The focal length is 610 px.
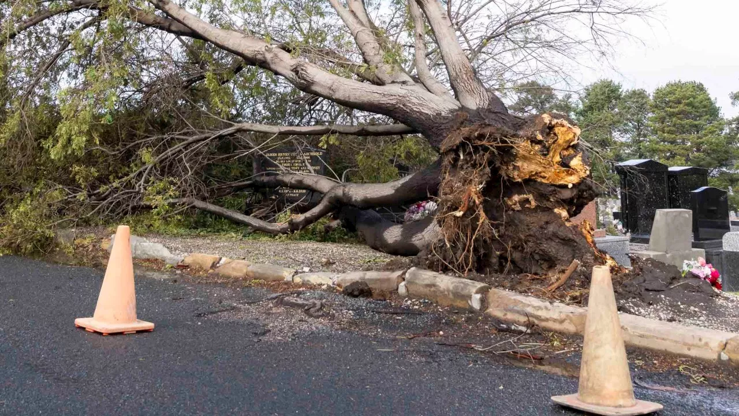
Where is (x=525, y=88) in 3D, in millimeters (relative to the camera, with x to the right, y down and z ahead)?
(2721, -2085, 10625)

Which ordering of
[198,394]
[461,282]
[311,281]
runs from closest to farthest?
1. [198,394]
2. [461,282]
3. [311,281]

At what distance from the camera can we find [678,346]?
447 cm

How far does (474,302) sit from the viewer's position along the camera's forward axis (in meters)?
5.86

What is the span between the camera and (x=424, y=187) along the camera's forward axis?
9.06 metres

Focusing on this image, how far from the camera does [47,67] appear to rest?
10891mm

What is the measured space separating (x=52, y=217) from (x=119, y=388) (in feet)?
26.5

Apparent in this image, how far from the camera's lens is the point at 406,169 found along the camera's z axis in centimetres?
1299

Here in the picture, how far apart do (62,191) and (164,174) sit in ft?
5.94

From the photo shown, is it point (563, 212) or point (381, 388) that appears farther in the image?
point (563, 212)

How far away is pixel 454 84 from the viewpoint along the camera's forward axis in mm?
8094

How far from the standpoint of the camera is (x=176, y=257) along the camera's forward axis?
9016mm

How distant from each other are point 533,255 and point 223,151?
842 centimetres

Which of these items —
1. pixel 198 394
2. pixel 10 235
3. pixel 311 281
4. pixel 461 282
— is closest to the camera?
pixel 198 394

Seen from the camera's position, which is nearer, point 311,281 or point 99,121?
point 311,281

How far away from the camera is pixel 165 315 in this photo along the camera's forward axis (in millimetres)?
5918

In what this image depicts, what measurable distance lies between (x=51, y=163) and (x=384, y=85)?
6913 mm

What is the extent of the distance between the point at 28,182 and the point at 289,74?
20.7 feet

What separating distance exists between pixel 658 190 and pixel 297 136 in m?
7.50

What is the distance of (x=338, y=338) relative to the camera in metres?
5.02

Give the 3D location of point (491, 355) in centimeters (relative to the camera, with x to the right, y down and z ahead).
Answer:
(93, 112, 462)

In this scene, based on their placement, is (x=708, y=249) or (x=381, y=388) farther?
(x=708, y=249)

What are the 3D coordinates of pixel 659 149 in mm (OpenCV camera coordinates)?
(18542, -3716, 38906)
